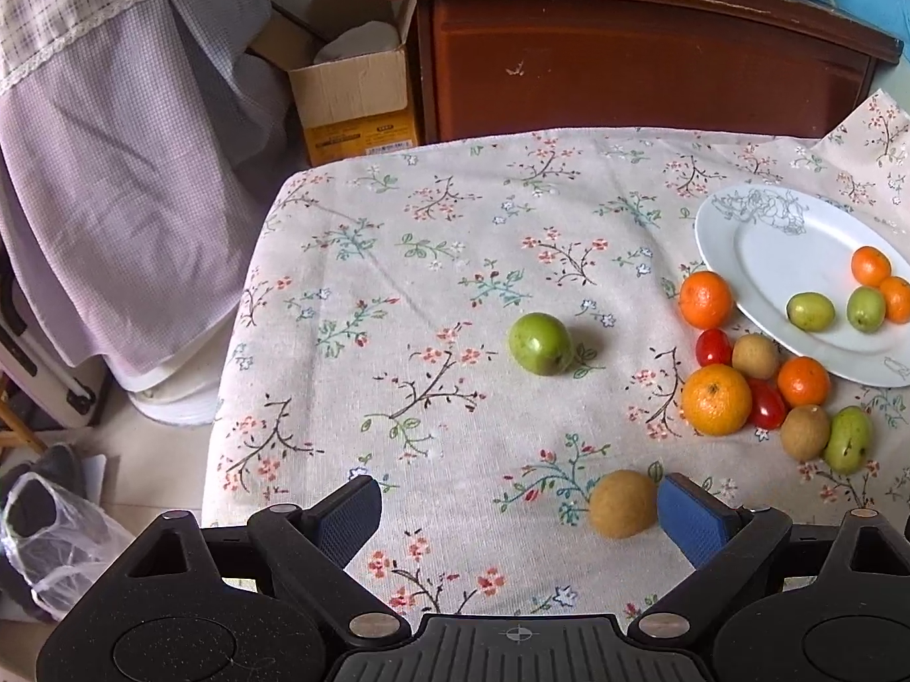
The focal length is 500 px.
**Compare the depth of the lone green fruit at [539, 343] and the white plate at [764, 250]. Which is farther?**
The white plate, I'd say.

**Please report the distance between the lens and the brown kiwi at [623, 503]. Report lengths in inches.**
Roughly 7in.

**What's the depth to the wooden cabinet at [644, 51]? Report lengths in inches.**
Looks like 14in.

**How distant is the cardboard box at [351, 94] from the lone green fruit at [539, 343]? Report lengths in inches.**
Roughly 16in in a straight line.

